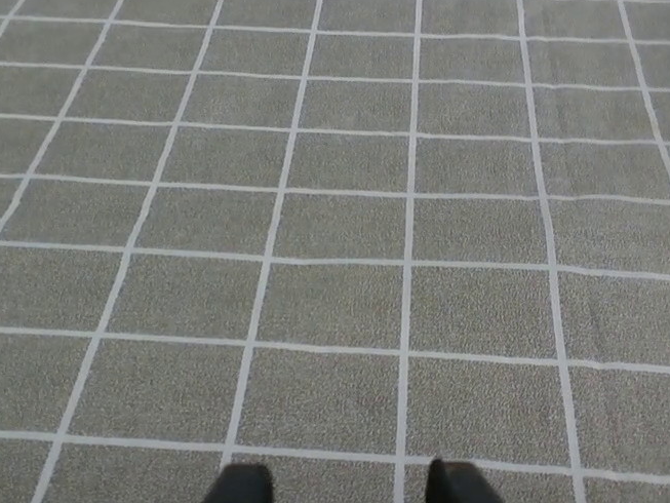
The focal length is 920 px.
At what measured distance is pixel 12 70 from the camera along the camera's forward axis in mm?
412

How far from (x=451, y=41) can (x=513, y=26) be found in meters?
0.033

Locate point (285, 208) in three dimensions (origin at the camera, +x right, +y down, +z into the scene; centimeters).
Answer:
(-1.8, -1.6, 34.1)

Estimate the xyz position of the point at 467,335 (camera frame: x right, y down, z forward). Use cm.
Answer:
(4.2, 2.7, 29.5)

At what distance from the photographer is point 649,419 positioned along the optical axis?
27.0 centimetres

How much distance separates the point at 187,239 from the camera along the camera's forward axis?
1.077 ft

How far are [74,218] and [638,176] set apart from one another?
0.693 ft

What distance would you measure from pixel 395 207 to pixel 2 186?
0.149 meters

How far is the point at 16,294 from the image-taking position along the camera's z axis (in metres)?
0.307

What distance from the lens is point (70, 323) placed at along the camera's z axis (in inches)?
11.70

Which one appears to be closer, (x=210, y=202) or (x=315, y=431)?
(x=315, y=431)

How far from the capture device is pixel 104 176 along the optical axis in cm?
35.6

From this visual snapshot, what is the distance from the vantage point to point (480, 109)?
0.390 meters

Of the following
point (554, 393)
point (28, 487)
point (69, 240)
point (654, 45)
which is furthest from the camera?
point (654, 45)

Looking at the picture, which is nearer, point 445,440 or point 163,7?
point 445,440

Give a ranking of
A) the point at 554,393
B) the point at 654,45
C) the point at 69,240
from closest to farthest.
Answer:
the point at 554,393 → the point at 69,240 → the point at 654,45

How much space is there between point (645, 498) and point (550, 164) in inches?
5.85

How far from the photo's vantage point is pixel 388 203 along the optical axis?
34.3 centimetres

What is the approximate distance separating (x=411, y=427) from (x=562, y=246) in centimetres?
9.7

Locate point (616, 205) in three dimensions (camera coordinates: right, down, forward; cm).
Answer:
(10.3, -1.7, 34.3)

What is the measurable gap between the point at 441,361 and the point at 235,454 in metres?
0.071

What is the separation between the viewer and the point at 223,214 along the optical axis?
33.9 cm

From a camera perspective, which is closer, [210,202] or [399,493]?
[399,493]
